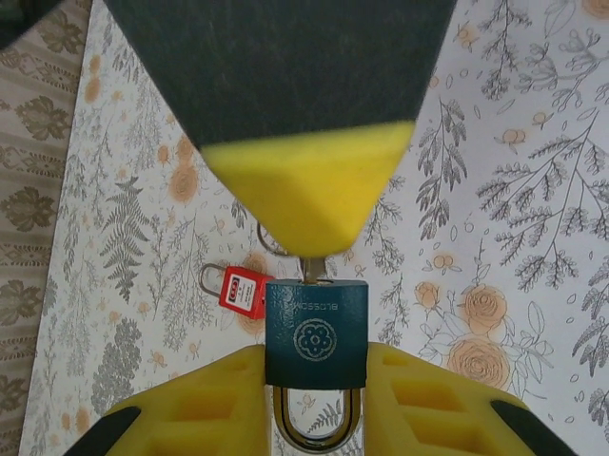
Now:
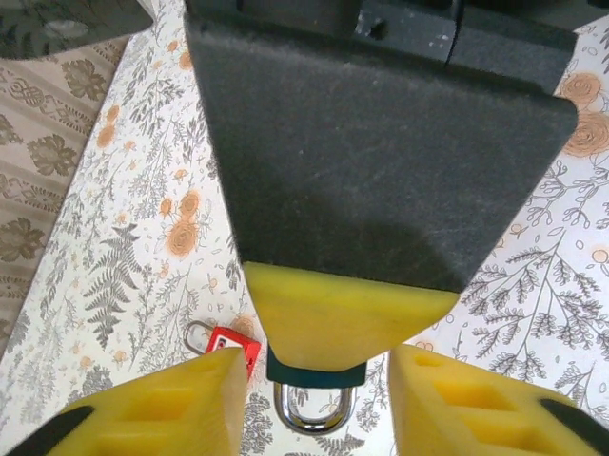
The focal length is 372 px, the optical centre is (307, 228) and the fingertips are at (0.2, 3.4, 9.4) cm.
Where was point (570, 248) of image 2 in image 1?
[604, 131]
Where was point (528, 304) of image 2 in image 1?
[556, 200]
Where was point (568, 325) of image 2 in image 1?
[603, 217]
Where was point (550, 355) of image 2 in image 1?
[583, 252]
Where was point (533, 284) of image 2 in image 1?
[561, 178]
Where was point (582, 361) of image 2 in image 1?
out of view
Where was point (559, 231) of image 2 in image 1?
[590, 113]
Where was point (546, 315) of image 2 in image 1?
[577, 210]
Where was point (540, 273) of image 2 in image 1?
[568, 164]
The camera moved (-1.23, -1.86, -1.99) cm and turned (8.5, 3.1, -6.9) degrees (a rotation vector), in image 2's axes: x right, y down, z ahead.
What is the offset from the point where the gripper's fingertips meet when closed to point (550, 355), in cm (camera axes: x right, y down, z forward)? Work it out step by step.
In image 1: (583, 252)
Lens distortion: small, but the shift is too small to rely on once the turn is undone
Estimated depth ≈ 25.0 cm
Right of the camera ≈ 16.5 cm
Down from the camera ≈ 8.7 cm
Offset = (right, down, depth) − fingertips = (16.5, 8.7, 25.0) − (0.2, 3.4, 9.4) = (16.3, 5.3, 15.6) cm
If I closed now, would that point be between the fingertips? no
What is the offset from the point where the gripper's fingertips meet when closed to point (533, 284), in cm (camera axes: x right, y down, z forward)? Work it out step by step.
In image 1: (561, 178)
Lens distortion: small, but the shift is too small to rely on once the turn is undone
Estimated depth ≈ 26.7 cm
Right of the camera ≈ 16.4 cm
Down from the camera ≈ 4.1 cm
Offset = (right, down, depth) − fingertips = (16.4, 4.1, 26.7) − (0.2, 3.4, 9.4) = (16.2, 0.7, 17.3) cm
If I closed now, would that point be between the fingertips? no
